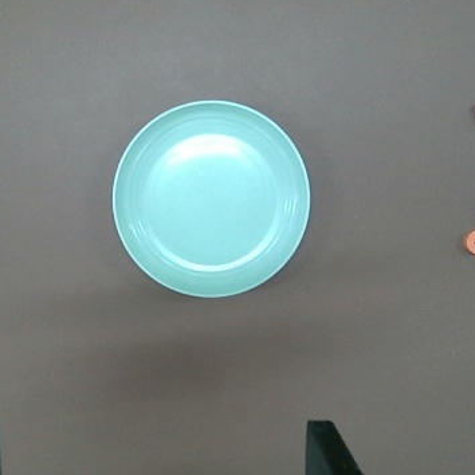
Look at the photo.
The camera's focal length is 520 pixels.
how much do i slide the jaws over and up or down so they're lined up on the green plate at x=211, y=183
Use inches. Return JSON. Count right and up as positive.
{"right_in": 1.4, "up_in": 3.3}
